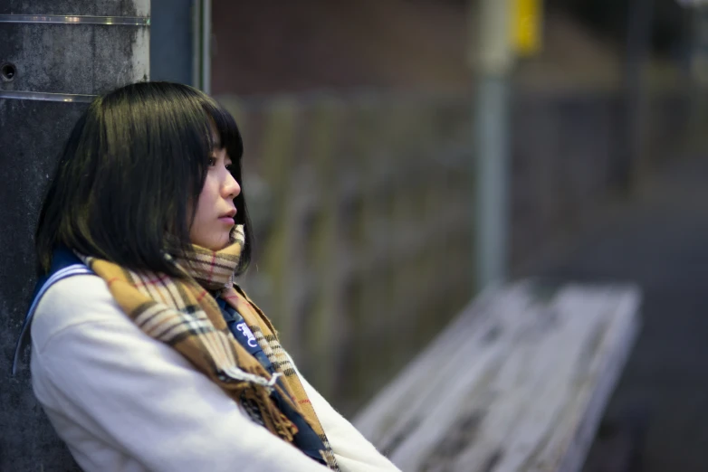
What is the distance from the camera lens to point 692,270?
656 inches

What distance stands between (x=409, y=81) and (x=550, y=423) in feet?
45.6

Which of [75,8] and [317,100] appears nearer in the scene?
[75,8]

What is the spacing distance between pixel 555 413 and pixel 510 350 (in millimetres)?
1714

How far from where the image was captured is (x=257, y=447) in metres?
3.11

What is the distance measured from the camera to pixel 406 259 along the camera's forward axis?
41.8ft

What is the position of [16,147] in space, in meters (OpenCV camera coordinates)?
(-0.60, -0.16, 3.74)

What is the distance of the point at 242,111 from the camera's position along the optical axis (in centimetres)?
858

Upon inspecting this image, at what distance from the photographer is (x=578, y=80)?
95.1 ft

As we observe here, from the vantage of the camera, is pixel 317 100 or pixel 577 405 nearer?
pixel 577 405

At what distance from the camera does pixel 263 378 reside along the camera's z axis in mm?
3213

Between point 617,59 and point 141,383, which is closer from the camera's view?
point 141,383

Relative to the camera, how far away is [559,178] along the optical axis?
71.9ft

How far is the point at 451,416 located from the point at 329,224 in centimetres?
422

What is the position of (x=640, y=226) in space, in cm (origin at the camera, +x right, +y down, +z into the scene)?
(309, -10, 2283)

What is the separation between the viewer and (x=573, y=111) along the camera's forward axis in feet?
77.6

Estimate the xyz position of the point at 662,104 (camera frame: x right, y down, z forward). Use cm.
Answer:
(621, -265, 4269)

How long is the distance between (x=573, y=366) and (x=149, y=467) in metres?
4.56

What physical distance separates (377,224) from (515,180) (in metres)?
6.02

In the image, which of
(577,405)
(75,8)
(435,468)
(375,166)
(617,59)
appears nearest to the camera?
(75,8)

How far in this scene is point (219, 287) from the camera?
11.2ft

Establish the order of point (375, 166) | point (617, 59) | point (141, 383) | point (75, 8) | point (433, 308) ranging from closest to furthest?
point (141, 383), point (75, 8), point (375, 166), point (433, 308), point (617, 59)

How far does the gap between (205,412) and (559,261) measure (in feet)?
51.6
